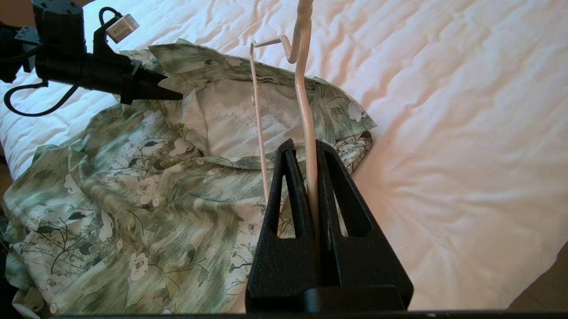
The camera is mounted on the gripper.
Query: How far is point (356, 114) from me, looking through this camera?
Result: 37.3 centimeters
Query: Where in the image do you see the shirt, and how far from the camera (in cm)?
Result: (133, 186), 45.3 centimeters
